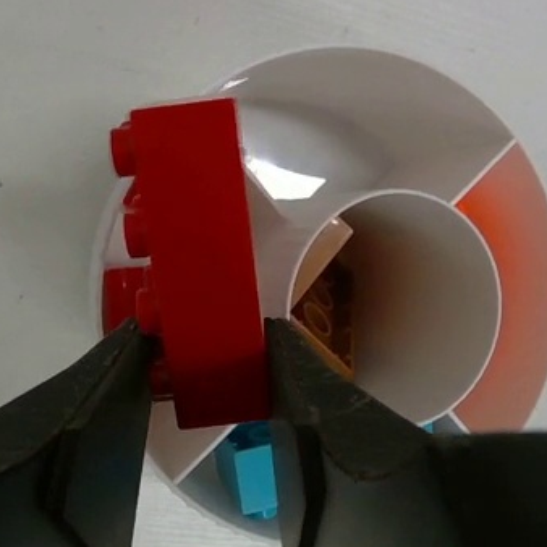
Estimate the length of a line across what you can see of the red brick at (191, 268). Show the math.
Real size ≈ 6.8 cm
Endpoints: (170, 106), (212, 425)
Size in pixels = √((212 - 170)² + (425 - 106)²) = 322 px
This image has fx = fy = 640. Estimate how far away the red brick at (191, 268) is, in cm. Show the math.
Depth = focal length × real size / size in pixels = 640 × 6.8 / 322 = 13.5 cm
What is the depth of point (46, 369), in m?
0.25
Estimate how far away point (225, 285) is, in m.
0.13
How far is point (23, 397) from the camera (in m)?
0.10
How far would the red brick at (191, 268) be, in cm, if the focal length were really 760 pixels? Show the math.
Depth = focal length × real size / size in pixels = 760 × 6.8 / 322 = 16.0 cm
